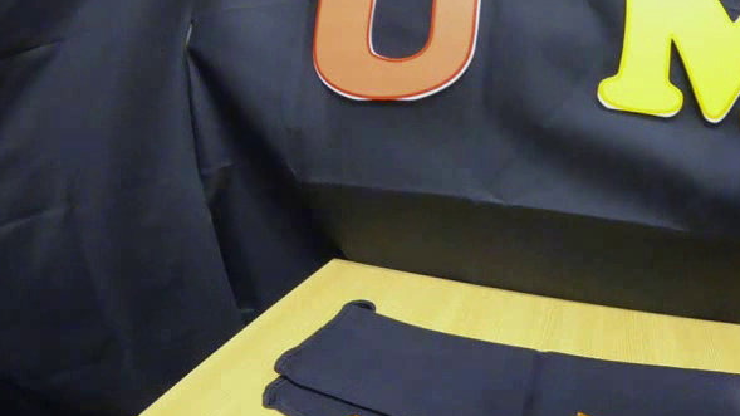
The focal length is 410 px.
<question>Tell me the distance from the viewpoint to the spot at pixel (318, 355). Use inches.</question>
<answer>19.2 inches</answer>
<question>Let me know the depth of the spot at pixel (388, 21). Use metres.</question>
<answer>0.577 metres</answer>
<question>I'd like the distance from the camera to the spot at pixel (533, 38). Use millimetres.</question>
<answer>471 millimetres</answer>
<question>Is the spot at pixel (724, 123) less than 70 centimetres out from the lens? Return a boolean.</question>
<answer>True</answer>
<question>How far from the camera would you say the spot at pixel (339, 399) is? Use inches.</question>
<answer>16.2 inches</answer>
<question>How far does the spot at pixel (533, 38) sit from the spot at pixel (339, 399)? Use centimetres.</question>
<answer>57.1 centimetres</answer>
